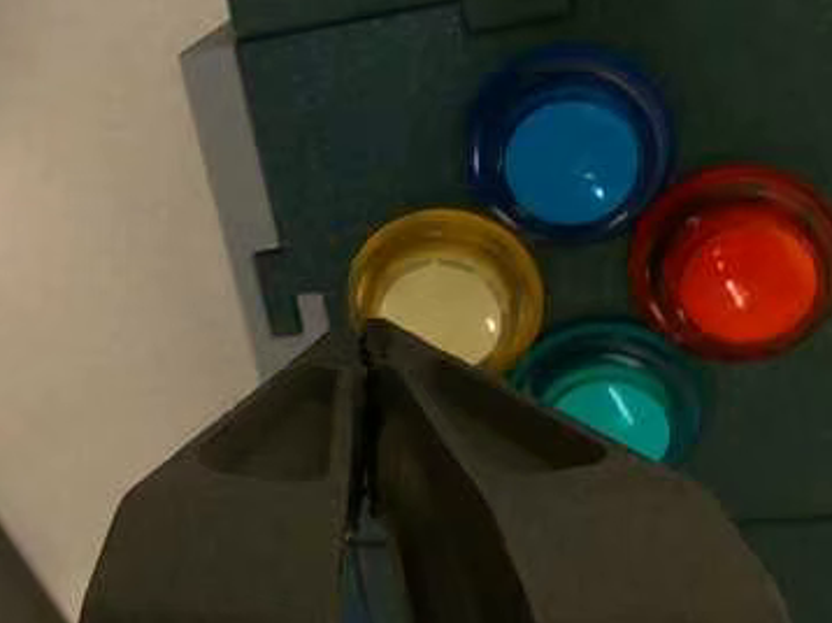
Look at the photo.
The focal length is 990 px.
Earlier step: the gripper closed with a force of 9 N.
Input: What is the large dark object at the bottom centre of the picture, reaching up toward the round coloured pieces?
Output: It appears to be the robot's own gripper, with its dark fingers close together.
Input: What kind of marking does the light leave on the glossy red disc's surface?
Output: It leaves a small bright, whitish streak of reflected light.
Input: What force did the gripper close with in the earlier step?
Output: 9 N
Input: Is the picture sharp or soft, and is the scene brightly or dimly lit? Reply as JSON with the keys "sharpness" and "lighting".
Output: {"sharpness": "soft", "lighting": "dim"}
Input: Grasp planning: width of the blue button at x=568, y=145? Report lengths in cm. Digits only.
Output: 3.1
